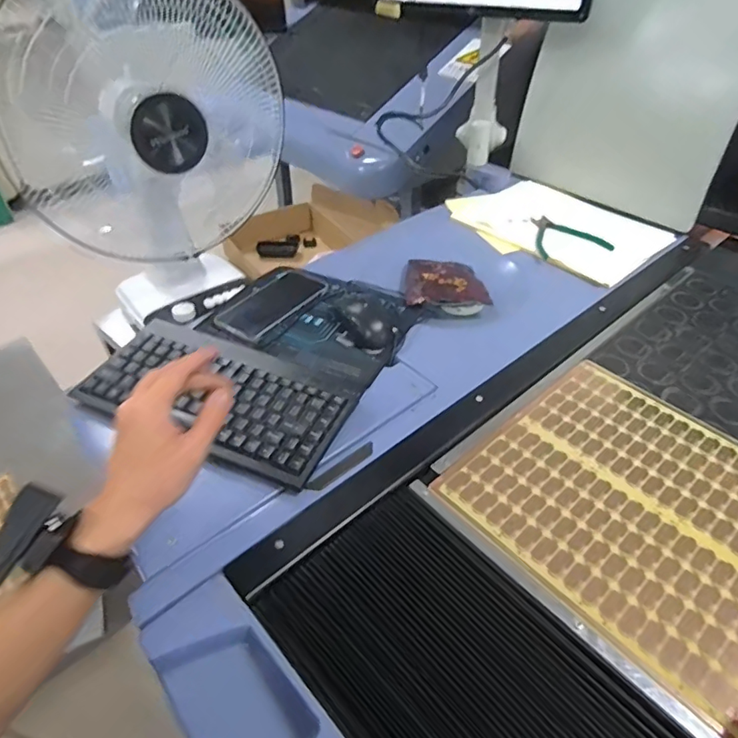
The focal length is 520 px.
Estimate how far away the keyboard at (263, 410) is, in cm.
58.4
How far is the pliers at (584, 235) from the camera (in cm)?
89.3
